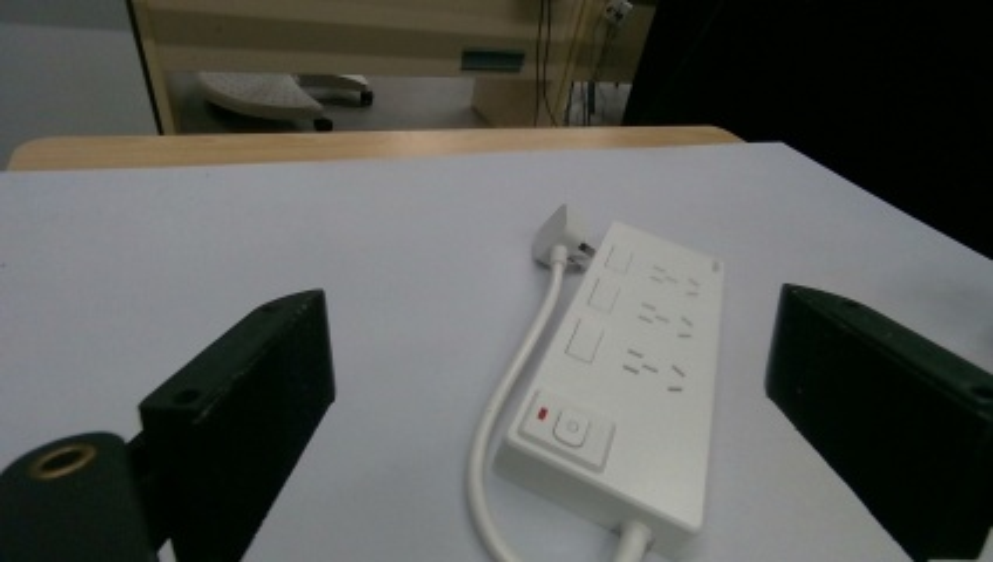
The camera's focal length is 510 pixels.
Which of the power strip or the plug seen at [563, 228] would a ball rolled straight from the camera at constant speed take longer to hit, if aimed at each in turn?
the plug
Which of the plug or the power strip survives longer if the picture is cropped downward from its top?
the power strip
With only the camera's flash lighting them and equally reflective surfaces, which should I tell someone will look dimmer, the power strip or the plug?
the plug
